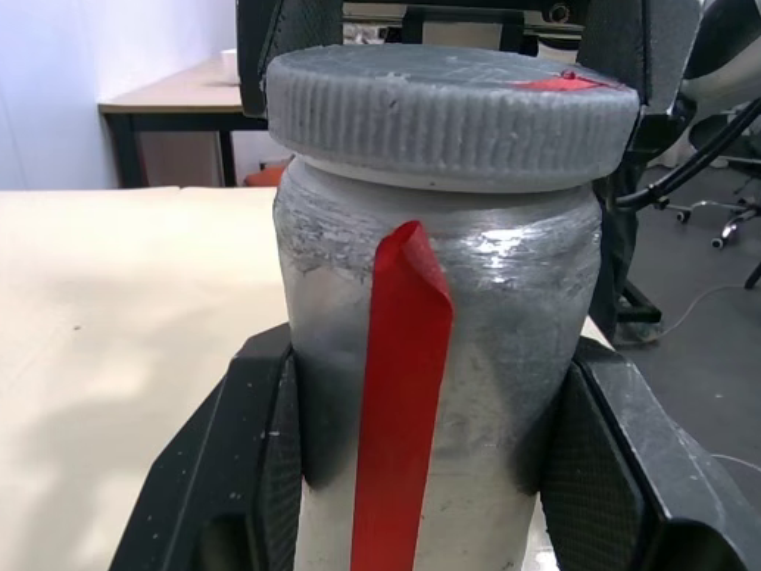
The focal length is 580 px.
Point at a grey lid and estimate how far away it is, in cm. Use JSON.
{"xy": [468, 118], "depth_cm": 5.8}
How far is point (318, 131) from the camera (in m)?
0.06
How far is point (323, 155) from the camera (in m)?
0.07
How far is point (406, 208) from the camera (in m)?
0.06
